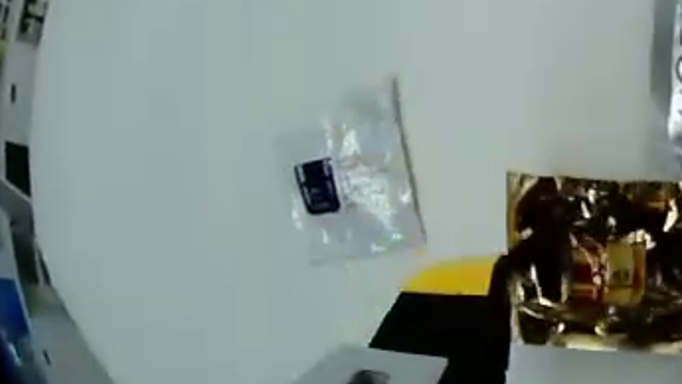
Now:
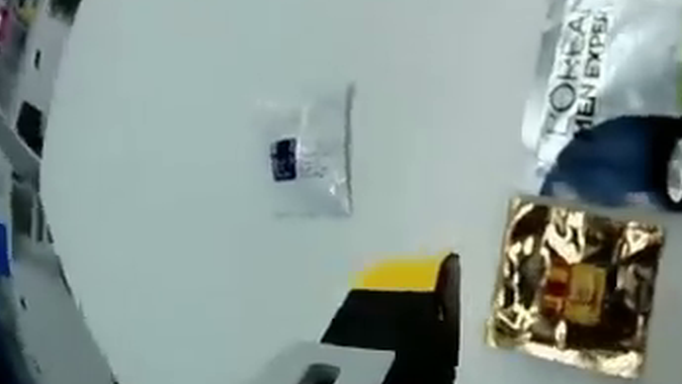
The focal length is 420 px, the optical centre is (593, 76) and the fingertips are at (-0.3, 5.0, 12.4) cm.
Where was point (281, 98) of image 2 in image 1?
[314, 112]
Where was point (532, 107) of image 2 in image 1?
[655, 82]
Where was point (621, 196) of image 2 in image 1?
out of view
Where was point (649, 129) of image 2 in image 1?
out of view
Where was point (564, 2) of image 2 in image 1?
out of view
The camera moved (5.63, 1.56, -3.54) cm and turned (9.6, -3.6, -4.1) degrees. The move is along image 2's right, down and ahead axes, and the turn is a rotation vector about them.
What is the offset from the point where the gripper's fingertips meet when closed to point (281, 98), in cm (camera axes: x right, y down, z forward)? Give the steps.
Match in image 1: (314, 112)
Lens distortion: too large to triangulate
Estimated depth ≈ 18.5 cm
Right of the camera ≈ -17.3 cm
Down from the camera ≈ 1.2 cm
Offset = (right, down, depth) − fingertips = (-17.3, 1.2, 18.5) − (-0.3, 5.0, 12.4) = (-17.0, -3.8, 6.1) cm
Between the fingers? no
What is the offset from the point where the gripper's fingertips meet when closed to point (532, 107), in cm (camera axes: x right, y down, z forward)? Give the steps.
Match in image 1: (655, 82)
Lens distortion: small
Without the rotation = (655, 82) rotated by (-9.6, 3.6, 4.1) degrees = (680, 159)
Shift in x = 680 − 532 = 148 px
Pixels from centre = 680 − 593 = 87 px
Depth = (focal length × move right − pixels from centre × move ahead) / shift = (420 × 5.63 − 87 × (-3.54)) / 148 = (2364.6 − (-307.98)) / 148 = 2672.58 / 148 = 18.1 cm
Right of the camera = (x − centre x) × depth / focal length = (532 − 593) × 18.1 / 420 = -2.6 cm
Down from the camera = (y − centre y) × depth / focal length = (107 − 76) × 18.1 / 420 = 1.3 cm
Offset = (right, down, depth) − fingertips = (-2.6, 1.3, 18.1) − (-0.3, 5.0, 12.4) = (-2.3, -3.7, 5.7) cm
Between the fingers? no
